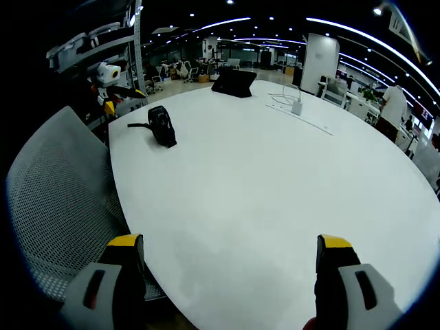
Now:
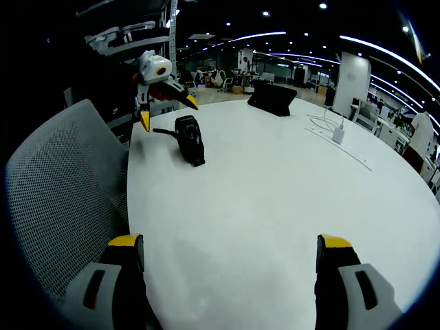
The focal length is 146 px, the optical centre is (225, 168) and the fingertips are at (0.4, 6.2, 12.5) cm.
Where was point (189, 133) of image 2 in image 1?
[160, 120]
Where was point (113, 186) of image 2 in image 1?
[102, 188]
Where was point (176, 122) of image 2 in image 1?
[148, 113]
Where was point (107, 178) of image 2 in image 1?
[96, 180]
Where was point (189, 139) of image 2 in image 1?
[161, 125]
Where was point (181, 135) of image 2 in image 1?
[154, 123]
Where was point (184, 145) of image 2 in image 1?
[157, 131]
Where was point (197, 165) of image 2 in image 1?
[170, 146]
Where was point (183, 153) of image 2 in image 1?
[157, 138]
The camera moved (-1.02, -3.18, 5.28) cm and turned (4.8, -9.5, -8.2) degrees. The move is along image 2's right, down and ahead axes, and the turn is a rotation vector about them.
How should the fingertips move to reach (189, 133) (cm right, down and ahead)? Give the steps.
In image 1: (160, 120)
Lens distortion: too large to triangulate
Depth by eye ≈ 27.6 cm
Right of the camera ≈ -7.2 cm
Down from the camera ≈ -6.9 cm
Offset = (right, down, depth) − fingertips = (-7.2, -6.9, 27.6) − (0.4, 6.2, 12.5) = (-7.6, -13.1, 15.1) cm
Between the fingers? no
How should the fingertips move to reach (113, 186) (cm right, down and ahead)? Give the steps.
In image 1: (102, 188)
Lens distortion: too large to triangulate
Depth by eye ≈ 23.3 cm
Right of the camera ≈ -22.9 cm
Down from the camera ≈ 3.7 cm
Offset = (right, down, depth) − fingertips = (-22.9, 3.7, 23.3) − (0.4, 6.2, 12.5) = (-23.3, -2.5, 10.8) cm
Between the fingers? no
